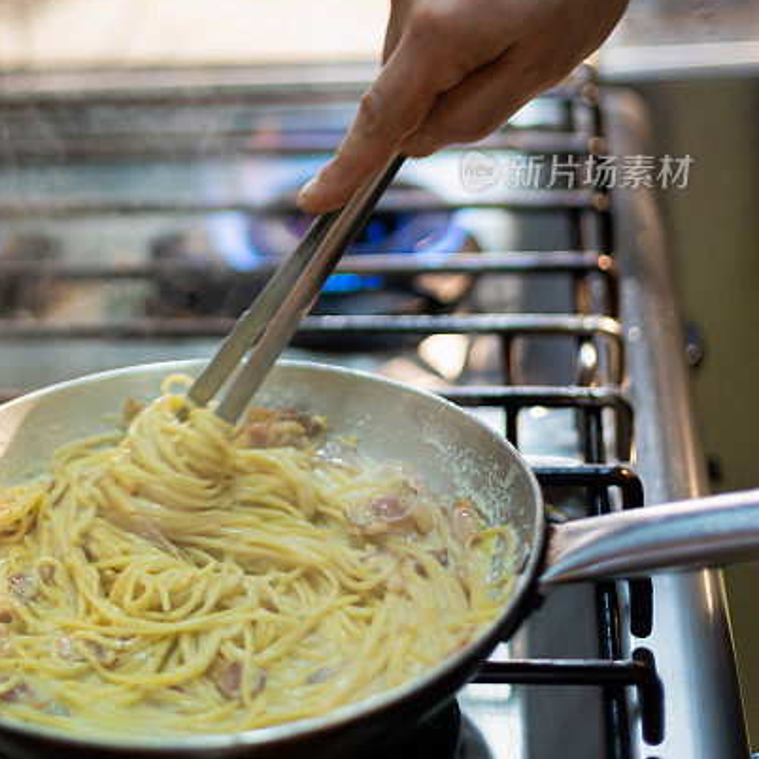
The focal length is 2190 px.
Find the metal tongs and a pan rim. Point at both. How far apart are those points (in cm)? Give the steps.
Metal tongs: at (286, 303), depth ≈ 90.8 cm
Pan rim: at (238, 739), depth ≈ 73.9 cm
Gap across the image ≈ 13.8 cm
Depth gap = 90.8 − 73.9 = 16.9 cm
Distance = √(gap across the image² + depth gap²) = √(13.8² + 16.9²) = 21.8 cm
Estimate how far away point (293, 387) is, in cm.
98.3
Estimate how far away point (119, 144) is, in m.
1.295
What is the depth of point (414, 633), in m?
0.828
